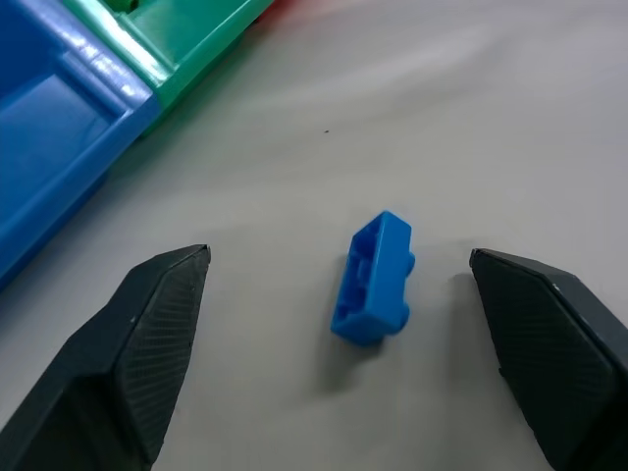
Of the point at (472, 291) and the point at (179, 273), which has the smaller depth? point at (179, 273)
Of the point at (555, 331) and the point at (445, 386), which has the smaller depth? point at (555, 331)
Of the point at (70, 68) and the point at (278, 408), which has the smaller depth? point at (278, 408)
